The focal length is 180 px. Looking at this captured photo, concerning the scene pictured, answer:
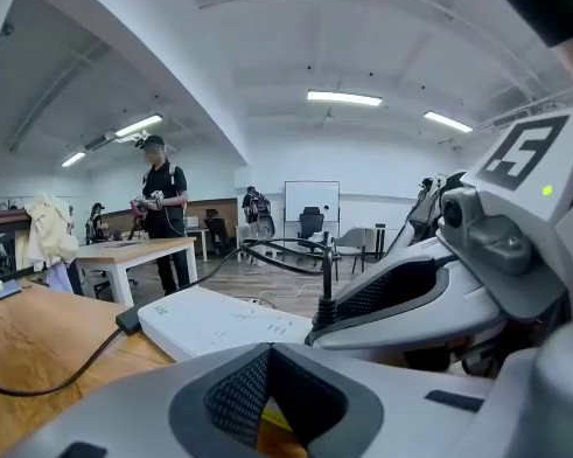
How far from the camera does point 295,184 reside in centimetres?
390.6

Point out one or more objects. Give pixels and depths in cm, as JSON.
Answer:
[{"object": "person", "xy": [159, 208], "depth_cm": 127.8}]

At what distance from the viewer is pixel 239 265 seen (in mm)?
3342

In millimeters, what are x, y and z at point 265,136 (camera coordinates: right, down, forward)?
(-448, -2113, 3833)

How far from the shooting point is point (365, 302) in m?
0.12

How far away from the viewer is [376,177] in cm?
389.6

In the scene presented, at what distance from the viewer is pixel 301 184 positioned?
390.8 cm

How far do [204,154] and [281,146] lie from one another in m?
1.79

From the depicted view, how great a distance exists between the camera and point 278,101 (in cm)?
320.1

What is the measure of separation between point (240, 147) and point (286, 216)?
1.70 m

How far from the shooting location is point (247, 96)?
3.01m

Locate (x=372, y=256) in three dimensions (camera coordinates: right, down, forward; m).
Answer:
(1.939, 0.573, 3.730)

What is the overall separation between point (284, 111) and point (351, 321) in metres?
4.35

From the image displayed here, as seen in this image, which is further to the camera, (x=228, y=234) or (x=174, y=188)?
(x=228, y=234)

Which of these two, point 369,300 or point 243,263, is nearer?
point 369,300

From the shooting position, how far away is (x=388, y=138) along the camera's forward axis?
3812 mm

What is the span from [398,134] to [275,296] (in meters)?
4.59

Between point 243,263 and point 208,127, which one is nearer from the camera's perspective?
point 208,127
